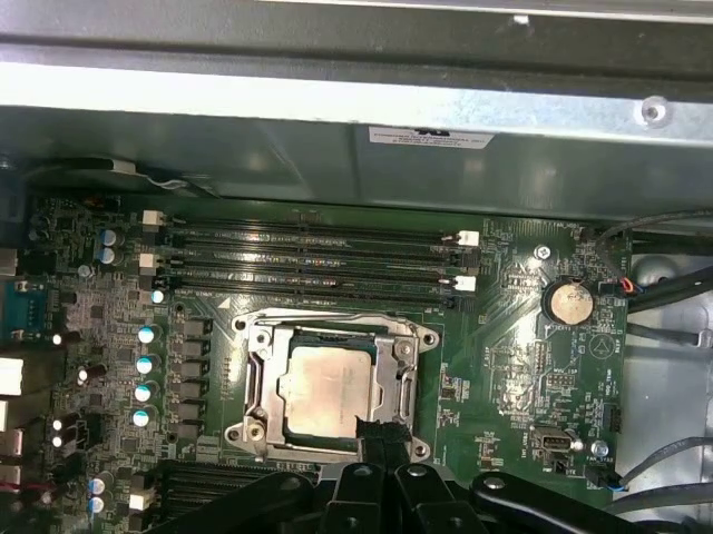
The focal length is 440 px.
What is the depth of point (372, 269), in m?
0.221
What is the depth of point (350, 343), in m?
0.219
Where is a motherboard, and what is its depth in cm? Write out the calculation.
Position in the image: (224, 336)
Opposite edges: (25, 362), (621, 373)
Apparent size = sqrt((621 - 25)^2 + (373 - 362)^2) = 596 px
Physical size ≈ 28.8 cm
Depth = focal length * physical size / apparent size = 440 * 28.8 / 596 = 21.3 cm
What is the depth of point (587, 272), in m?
0.220
